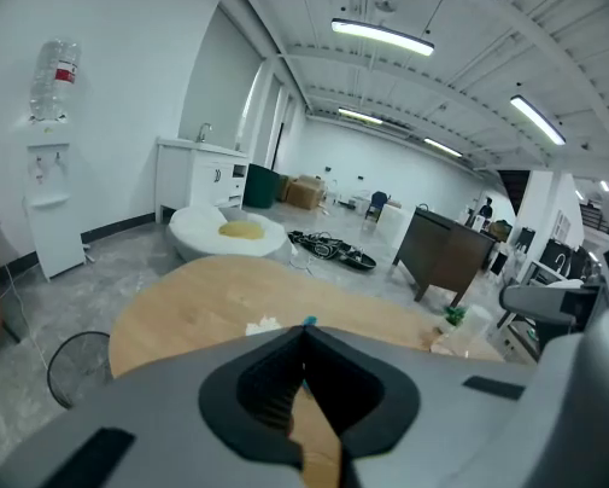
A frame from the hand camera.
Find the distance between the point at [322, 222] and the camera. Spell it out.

Three hundred eight centimetres

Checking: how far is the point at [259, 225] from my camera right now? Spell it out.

One hundred forty-three centimetres

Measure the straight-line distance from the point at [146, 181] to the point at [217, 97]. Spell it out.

One hundred forty centimetres

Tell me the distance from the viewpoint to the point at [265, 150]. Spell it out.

Three hundred sixty-seven centimetres

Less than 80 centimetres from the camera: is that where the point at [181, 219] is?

No

